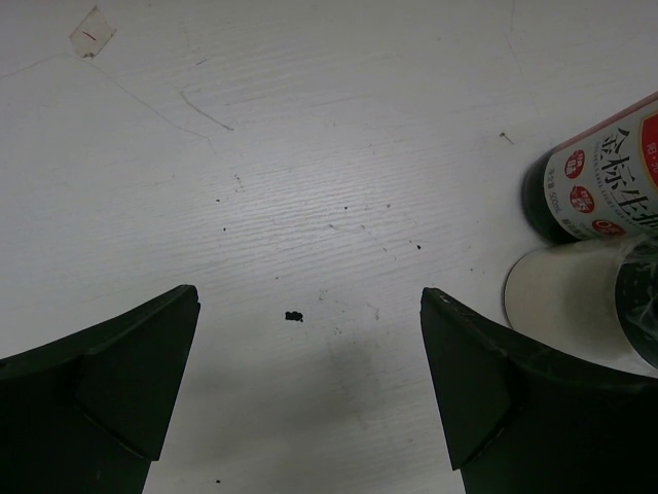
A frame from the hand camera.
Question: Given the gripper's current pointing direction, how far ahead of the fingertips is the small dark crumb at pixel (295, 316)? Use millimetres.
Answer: roughly 38 millimetres

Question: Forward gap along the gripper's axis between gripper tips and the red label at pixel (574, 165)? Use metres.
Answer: roughly 0.080 metres

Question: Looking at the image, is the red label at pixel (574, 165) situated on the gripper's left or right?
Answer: right

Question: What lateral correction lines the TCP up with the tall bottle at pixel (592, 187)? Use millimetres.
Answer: 135 millimetres to the right

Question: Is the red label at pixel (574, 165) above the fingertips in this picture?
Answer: yes

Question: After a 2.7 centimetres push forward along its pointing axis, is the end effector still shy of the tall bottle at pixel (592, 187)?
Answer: yes

